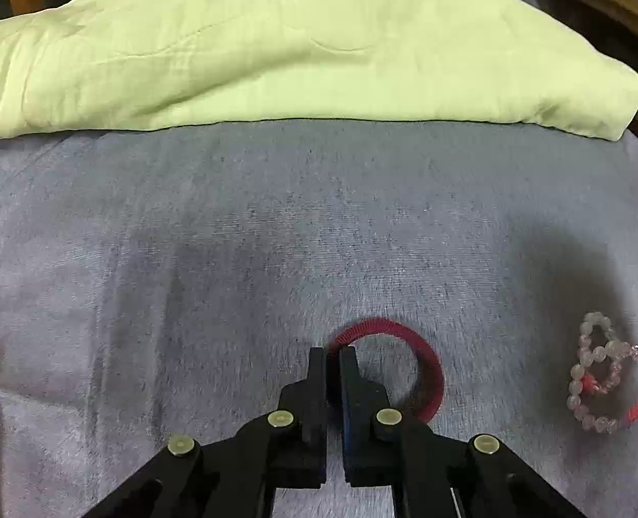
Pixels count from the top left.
<question>The point at (558, 415) is less than 20 centimeters from camera, true?</question>
<answer>Yes</answer>
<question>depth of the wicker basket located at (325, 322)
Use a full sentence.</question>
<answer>I don't see a wicker basket.</answer>
<question>Give the pixel coordinates of the folded pale green blanket.</question>
<answer>(275, 50)</answer>
<question>What is the distance between the camera and the point at (151, 187)? Use a full sentence.</question>
<answer>The point at (151, 187) lies at roughly 18.4 centimeters from the camera.</answer>
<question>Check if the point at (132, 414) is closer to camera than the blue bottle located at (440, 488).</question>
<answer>No blue bottle in view, so I can't say.</answer>
